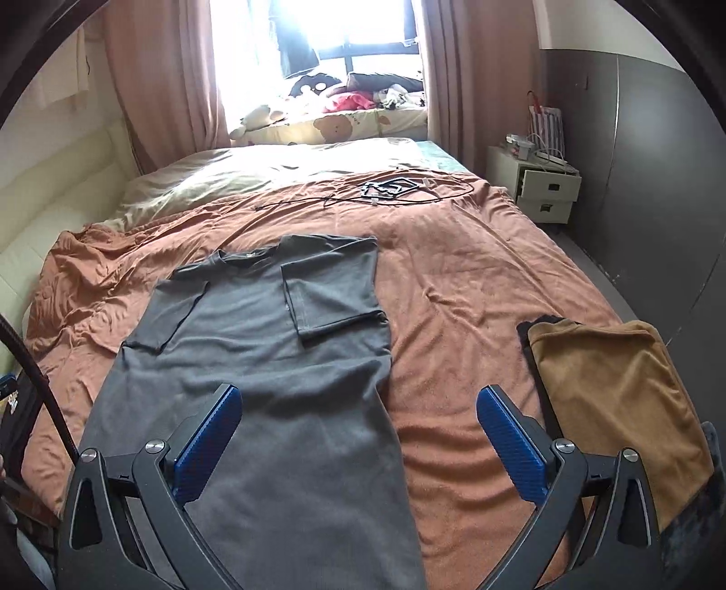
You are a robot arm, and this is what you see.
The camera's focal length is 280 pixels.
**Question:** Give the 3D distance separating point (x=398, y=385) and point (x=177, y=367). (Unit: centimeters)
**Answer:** 36.9

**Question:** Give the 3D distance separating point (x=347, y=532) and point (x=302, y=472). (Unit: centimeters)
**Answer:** 8.8

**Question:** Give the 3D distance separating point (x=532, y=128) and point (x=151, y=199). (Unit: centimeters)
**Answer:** 205.0

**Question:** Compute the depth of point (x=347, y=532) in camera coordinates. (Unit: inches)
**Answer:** 8.8

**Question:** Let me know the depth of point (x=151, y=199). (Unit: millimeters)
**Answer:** 997

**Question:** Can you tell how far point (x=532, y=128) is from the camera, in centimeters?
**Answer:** 116.7

